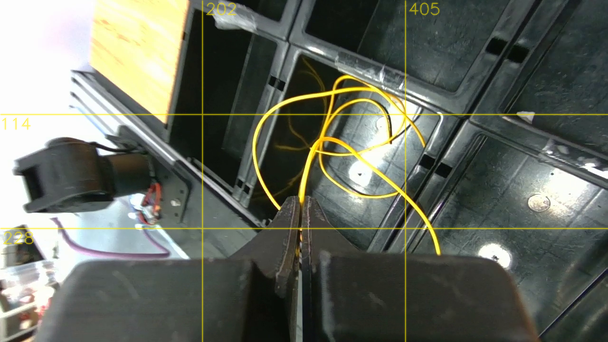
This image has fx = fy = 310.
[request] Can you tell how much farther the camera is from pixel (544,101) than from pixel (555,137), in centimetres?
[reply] about 6.0 cm
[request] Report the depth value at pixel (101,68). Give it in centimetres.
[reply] about 53.2 cm
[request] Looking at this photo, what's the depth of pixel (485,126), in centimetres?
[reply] about 14.6 cm
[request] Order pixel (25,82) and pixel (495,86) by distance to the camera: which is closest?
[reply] pixel (495,86)
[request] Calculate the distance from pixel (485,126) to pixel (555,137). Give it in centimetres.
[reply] about 2.7 cm
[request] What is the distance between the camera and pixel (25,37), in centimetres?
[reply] about 52.1 cm
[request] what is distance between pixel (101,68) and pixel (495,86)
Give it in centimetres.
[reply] about 60.4 cm
